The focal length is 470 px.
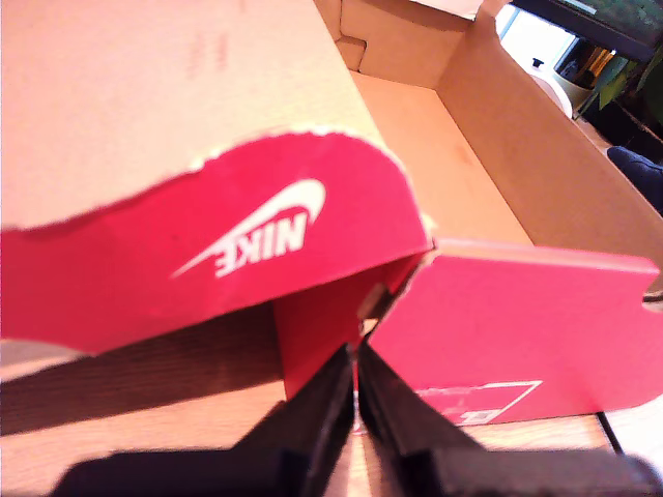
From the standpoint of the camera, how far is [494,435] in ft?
0.769

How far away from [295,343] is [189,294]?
102 mm

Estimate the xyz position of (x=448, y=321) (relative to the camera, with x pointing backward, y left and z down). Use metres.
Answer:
(-0.136, -0.030, 0.019)

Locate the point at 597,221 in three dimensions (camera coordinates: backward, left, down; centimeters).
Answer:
(-31.6, -17.0, -2.5)

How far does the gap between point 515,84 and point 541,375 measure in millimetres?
273

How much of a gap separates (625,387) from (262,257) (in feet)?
0.752

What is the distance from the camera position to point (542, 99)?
0.358m

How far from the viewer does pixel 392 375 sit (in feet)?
0.357

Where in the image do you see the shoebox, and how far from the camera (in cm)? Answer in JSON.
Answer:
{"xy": [497, 312], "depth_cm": 13.9}

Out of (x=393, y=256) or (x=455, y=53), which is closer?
(x=393, y=256)

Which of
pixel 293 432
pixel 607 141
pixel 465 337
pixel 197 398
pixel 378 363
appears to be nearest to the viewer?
pixel 293 432

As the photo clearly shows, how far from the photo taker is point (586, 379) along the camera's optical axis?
214 millimetres

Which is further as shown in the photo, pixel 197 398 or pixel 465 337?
pixel 197 398

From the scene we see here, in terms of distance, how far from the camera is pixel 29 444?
15.5 centimetres

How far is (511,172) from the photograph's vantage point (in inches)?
15.17

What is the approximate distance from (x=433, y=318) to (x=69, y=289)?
0.089m

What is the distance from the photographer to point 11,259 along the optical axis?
76mm

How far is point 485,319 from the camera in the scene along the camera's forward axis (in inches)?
5.54
